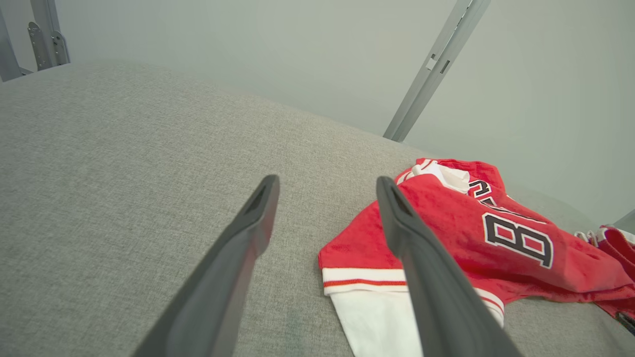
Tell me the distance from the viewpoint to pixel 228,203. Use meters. Approx. 0.206 meters.
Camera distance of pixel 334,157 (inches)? Approx. 12.3 inches.
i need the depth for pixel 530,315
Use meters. Approx. 0.217 meters.
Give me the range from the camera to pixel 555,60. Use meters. Approx. 0.605 meters.
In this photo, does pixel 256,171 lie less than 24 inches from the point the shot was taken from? Yep.
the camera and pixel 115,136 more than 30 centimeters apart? Nope.
